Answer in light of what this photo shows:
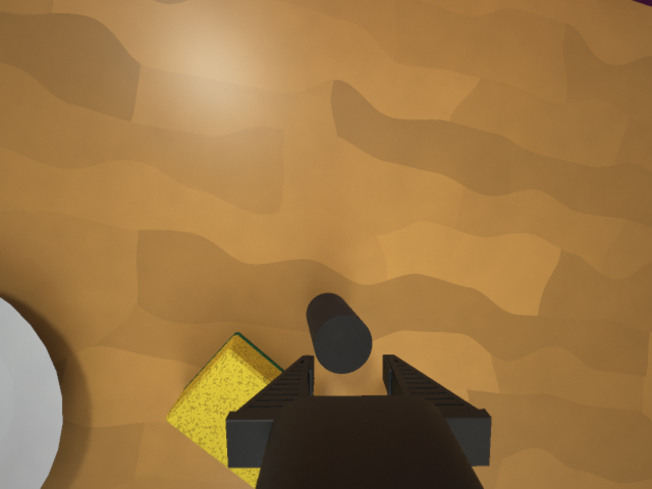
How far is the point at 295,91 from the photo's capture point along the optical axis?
228mm

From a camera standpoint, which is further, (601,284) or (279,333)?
(601,284)

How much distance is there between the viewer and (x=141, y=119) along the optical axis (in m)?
0.215

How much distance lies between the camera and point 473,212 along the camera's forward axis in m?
0.249

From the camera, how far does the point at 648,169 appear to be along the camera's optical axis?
0.882 feet

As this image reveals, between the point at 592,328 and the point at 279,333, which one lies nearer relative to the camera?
the point at 279,333

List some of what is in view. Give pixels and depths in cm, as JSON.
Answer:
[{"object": "cylinder", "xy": [337, 334], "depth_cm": 17.1}, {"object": "sponge", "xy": [222, 397], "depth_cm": 19.2}]

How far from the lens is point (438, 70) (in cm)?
24.1

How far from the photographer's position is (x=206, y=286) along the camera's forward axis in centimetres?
22.4

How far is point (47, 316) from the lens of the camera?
0.211 metres

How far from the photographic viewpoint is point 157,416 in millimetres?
223

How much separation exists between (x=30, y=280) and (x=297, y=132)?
21.0 centimetres

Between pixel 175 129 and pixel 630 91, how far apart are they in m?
0.372

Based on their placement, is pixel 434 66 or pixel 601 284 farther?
pixel 601 284

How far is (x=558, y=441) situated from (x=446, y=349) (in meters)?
0.135

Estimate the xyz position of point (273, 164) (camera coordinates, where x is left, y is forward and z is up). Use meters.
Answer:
(0.039, 0.227, 0.059)

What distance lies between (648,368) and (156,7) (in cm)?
49.3

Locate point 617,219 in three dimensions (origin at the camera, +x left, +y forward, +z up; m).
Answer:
(-0.252, 0.267, 0.022)
